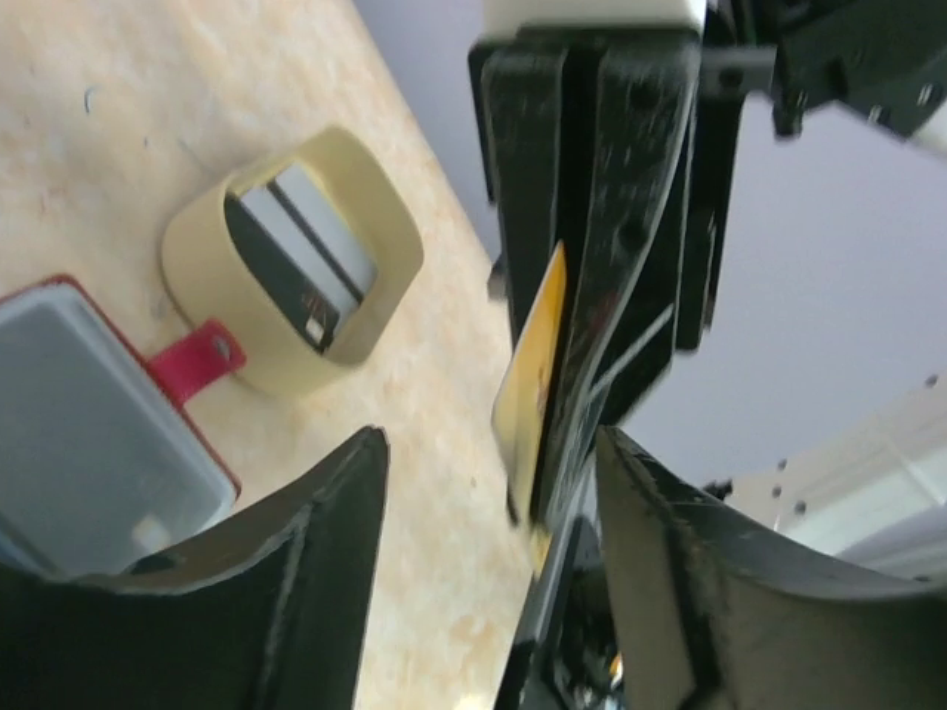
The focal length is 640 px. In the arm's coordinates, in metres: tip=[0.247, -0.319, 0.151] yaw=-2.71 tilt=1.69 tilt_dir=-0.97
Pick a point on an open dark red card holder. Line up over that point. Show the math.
Open dark red card holder: pixel (43, 422)
Spot straight below the gripper: (123, 616)
Offset right in the image ~ -0.056 m
Offset up in the image ~ 0.026 m
Image right, in the arm's axes = (cos(yaw), sin(yaw)) = (cos(-2.71), sin(-2.71)) = (-0.908, -0.418)
Image up, in the arm's axes = (-sin(yaw), cos(yaw)) = (0.418, -0.908)
Move = offset right * image right + offset up * image up = -0.056 * (-0.908, -0.418) + 0.026 * (0.418, -0.908) = (0.062, 0.000) m
Goal = tip + move = (0.247, -0.319) + (0.062, 0.000) = (0.309, -0.319) m
Distance to move = sqrt(0.062**2 + 0.000**2) = 0.062 m
Lined up before moving (within 0.02 m)? 0.062 >= 0.02, so no
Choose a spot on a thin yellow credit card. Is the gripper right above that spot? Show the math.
Thin yellow credit card: pixel (530, 385)
Spot straight below the gripper: (123, 616)
Offset right in the image ~ 0.007 m
Offset up in the image ~ 0.021 m
Image right, in the arm's axes = (cos(yaw), sin(yaw)) = (cos(-2.71), sin(-2.71)) = (-0.908, -0.418)
Image up, in the arm's axes = (-sin(yaw), cos(yaw)) = (0.418, -0.908)
Move = offset right * image right + offset up * image up = 0.007 * (-0.908, -0.418) + 0.021 * (0.418, -0.908) = (0.002, -0.022) m
Goal = tip + move = (0.247, -0.319) + (0.002, -0.022) = (0.249, -0.341) m
Distance to move = sqrt(0.002**2 + (-0.022)**2) = 0.022 m
Lined up (within 0.02 m)? 0.022 >= 0.02, so no
